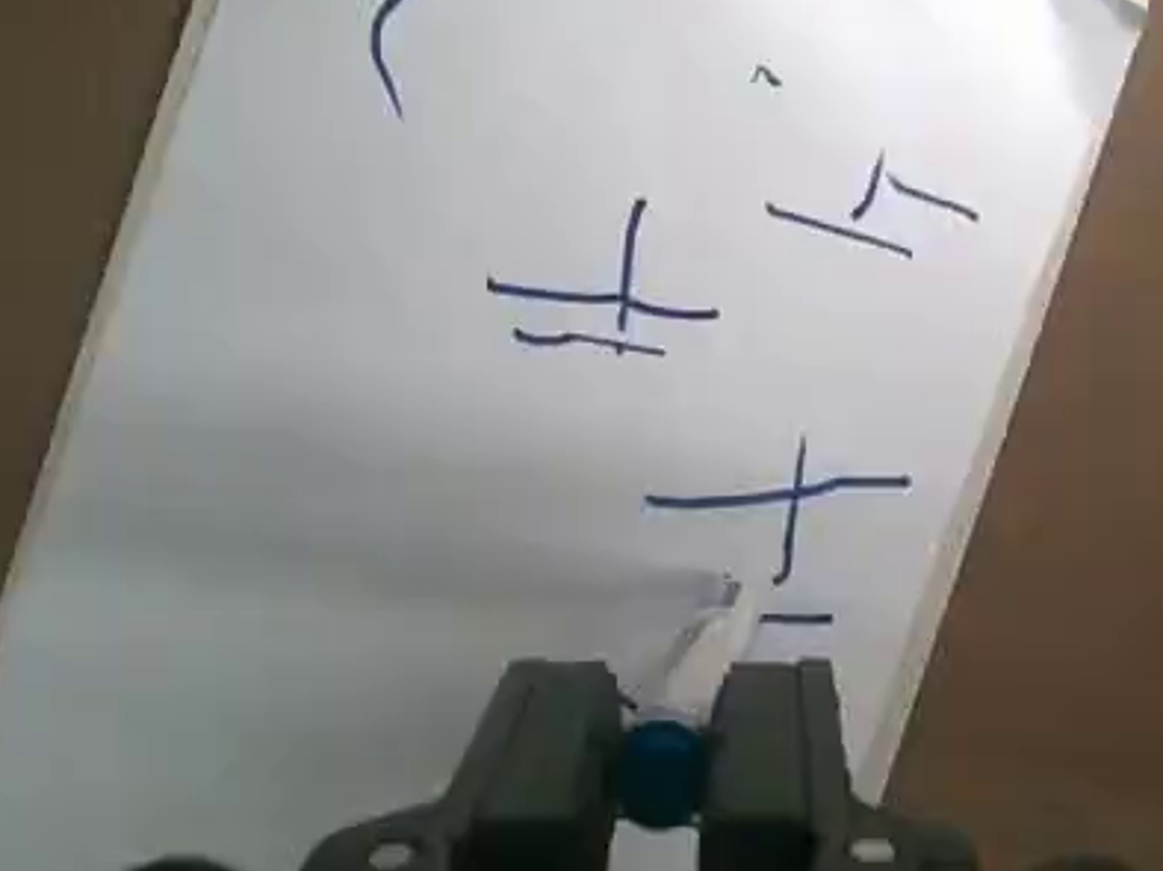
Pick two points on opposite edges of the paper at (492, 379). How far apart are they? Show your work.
True size ≈ 21.6 cm
Edges: (124, 254), (959, 539)
Apparent size = sqrt((959 - 124)^2 + (539 - 254)^2) = 882 px
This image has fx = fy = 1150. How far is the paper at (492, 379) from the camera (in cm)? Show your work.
Distance from the camera = focal length * true size / apparent size = 1150 * 21.6 / 882 = 28.2 cm
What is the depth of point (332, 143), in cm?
26.3
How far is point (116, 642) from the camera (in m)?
0.26
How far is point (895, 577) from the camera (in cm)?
30.4
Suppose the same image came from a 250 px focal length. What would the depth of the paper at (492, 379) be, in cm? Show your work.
Distance from the camera = focal length * true size / apparent size = 250 * 21.6 / 882 = 6.1 cm
